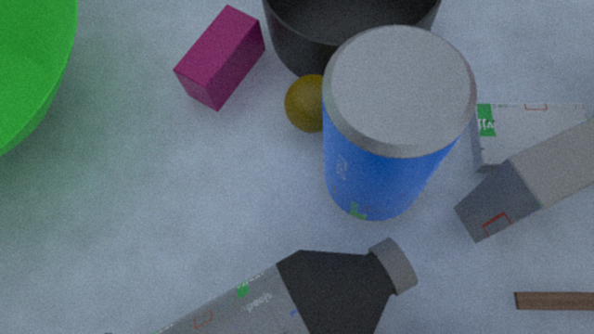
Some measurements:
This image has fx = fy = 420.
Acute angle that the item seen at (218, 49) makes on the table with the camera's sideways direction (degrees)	57
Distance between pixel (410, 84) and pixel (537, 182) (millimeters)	74
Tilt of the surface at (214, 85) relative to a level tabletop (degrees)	90
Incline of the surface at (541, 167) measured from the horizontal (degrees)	0
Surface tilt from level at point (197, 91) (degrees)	90
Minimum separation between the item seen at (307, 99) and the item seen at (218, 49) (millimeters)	44
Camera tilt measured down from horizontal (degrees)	69
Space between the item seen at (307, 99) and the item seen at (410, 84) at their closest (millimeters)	8
